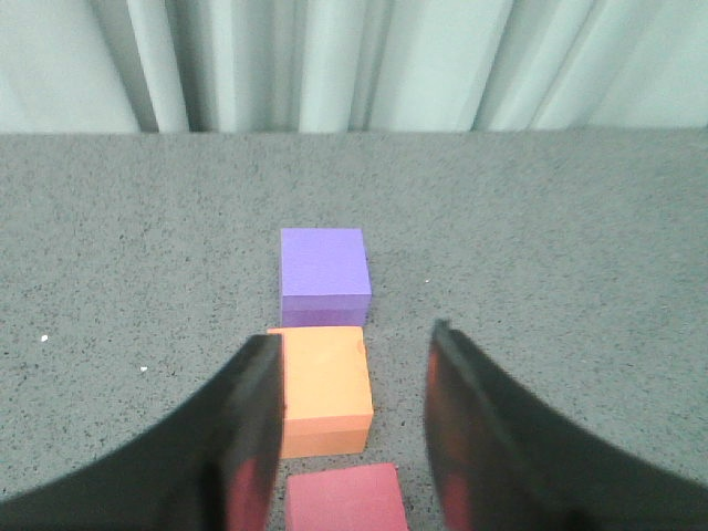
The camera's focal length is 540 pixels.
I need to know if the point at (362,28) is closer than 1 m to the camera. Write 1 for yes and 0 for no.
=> 1
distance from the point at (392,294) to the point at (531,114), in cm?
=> About 29.7 cm.
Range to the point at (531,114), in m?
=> Around 0.607 m.
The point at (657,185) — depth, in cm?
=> Its depth is about 58.2 cm.
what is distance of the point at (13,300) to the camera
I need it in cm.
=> About 40.0 cm from the camera.
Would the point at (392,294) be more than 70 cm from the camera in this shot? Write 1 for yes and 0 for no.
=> 0
